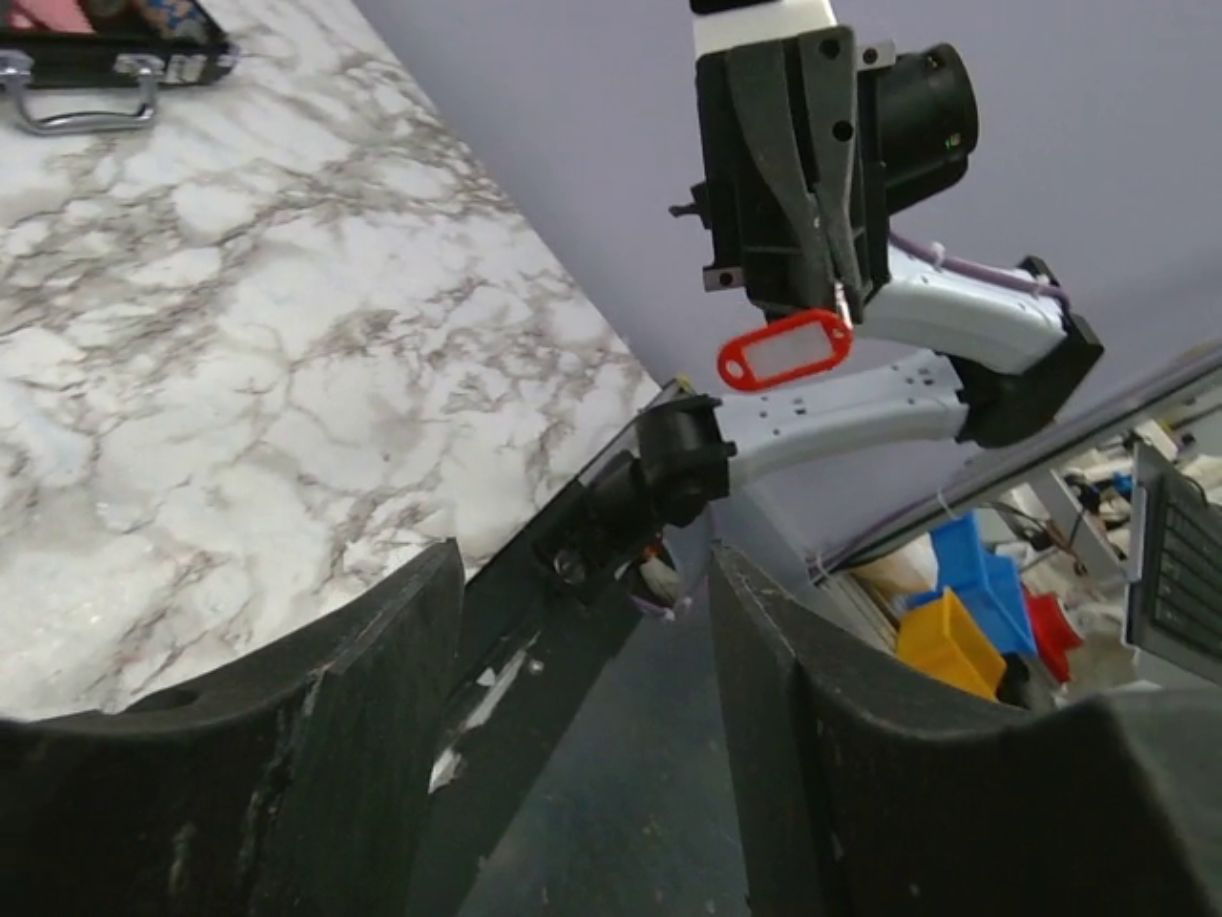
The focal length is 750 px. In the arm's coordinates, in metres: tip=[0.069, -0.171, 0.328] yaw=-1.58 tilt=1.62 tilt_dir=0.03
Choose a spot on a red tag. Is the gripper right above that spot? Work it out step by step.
Red tag: pixel (804, 344)
Going straight down, the gripper lands at: (101, 884)
Offset right in the image ~ 0.071 m
Offset up in the image ~ 0.109 m
Image right, in the arm's axes = (cos(yaw), sin(yaw)) = (cos(-1.58), sin(-1.58)) = (-0.009, -1.000)
Image up, in the arm's axes = (-sin(yaw), cos(yaw)) = (1.000, -0.009)
Move = offset right * image right + offset up * image up = 0.071 * (-0.009, -1.000) + 0.109 * (1.000, -0.009) = (0.108, -0.072) m
New position = tip + move = (0.069, -0.171) + (0.108, -0.072) = (0.177, -0.243) m
Distance to move = sqrt(0.108**2 + (-0.072)**2) = 0.130 m
Lined up (within 0.02 m)? 0.130 >= 0.02, so no
